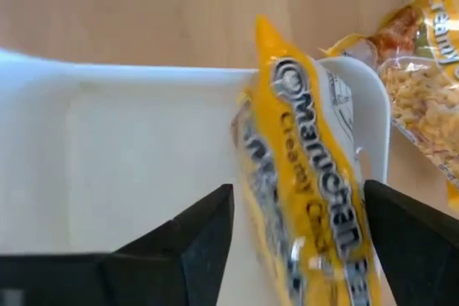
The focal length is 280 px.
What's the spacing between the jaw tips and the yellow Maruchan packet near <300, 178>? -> 2.0 cm
